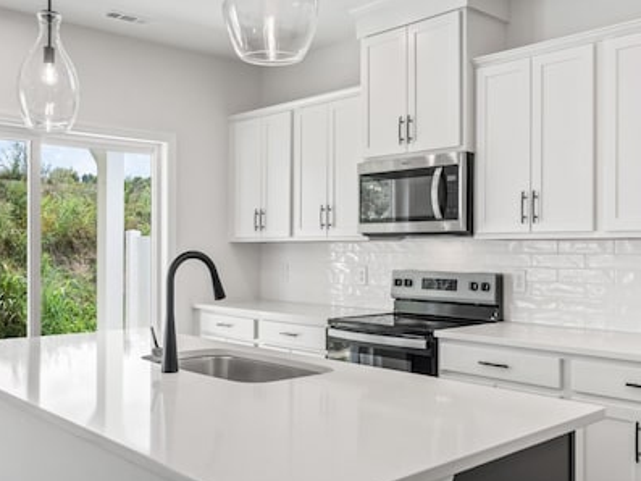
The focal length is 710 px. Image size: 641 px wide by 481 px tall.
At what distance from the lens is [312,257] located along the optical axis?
5.08m

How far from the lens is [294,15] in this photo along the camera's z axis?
175 cm

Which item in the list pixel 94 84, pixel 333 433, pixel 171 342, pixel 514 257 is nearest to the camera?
pixel 333 433

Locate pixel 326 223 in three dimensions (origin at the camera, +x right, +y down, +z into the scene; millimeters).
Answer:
(43, -108, 4557)

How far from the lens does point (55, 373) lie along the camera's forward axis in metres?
2.23

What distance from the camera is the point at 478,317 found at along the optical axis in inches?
152

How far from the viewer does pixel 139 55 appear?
4819 mm

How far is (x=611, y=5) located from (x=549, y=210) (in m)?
1.05

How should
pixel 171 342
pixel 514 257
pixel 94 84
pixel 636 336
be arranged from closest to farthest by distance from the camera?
pixel 171 342 → pixel 636 336 → pixel 514 257 → pixel 94 84

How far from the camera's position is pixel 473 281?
3.90 metres

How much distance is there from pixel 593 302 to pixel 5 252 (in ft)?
11.1

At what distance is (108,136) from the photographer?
4.70m

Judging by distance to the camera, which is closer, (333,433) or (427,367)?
(333,433)

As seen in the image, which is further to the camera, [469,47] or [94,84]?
[94,84]

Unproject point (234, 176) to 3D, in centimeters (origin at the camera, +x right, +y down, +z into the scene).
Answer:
(-63, -47, 527)

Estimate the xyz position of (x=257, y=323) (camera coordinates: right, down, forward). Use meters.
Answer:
(-0.41, 0.54, 4.58)

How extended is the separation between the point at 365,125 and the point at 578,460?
2146mm

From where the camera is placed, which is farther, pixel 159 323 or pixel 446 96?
pixel 159 323

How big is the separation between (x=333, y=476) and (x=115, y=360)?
1.44m

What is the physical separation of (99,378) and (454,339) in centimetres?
172

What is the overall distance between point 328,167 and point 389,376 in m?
2.51

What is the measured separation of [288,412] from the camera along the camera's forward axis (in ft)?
5.61

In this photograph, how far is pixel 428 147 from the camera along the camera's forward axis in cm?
377
